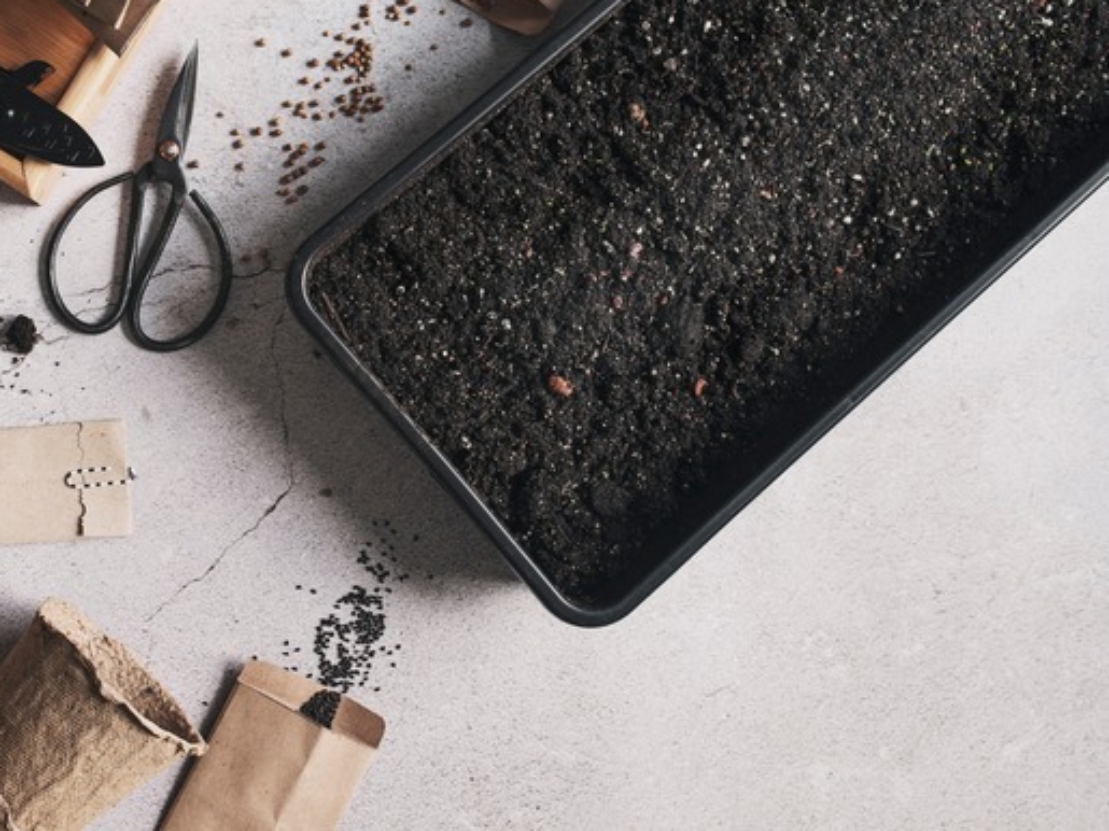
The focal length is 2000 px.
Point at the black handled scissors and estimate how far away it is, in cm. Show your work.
Pixel: (130, 248)
Endpoints: (110, 328), (197, 46)
Size in pixels = sqrt((197 - 110)^2 + (328 - 46)^2) = 295 px
Real size: about 16.4 cm
Distance from the camera = focal length * real size / size in pixels = 2000 * 16.4 / 295 = 111.2 cm
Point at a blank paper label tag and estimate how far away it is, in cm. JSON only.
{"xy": [26, 485], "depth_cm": 111.8}
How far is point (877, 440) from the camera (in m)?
1.17
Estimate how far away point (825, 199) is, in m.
1.11
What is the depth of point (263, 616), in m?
1.14
